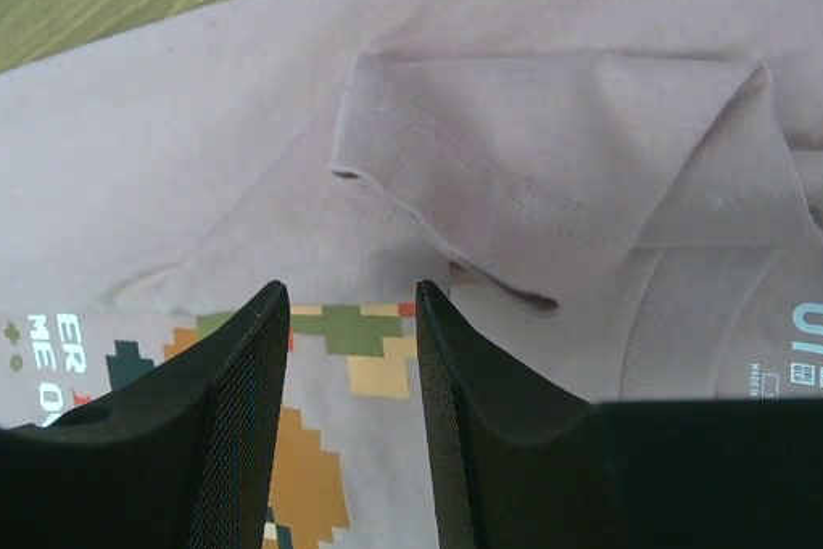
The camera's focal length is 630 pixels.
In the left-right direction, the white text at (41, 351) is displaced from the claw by 14 centimeters left.
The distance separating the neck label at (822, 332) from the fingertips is 11 centimeters.
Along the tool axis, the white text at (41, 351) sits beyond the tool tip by 5 centimeters.
